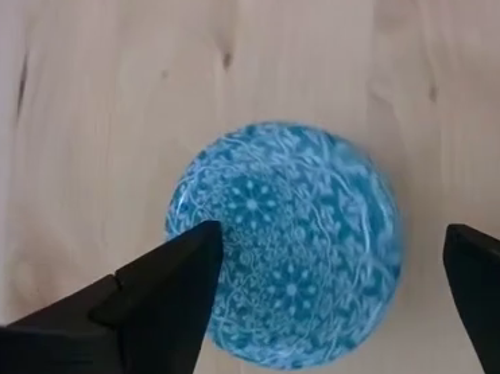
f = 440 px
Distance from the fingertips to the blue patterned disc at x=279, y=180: 2 cm.
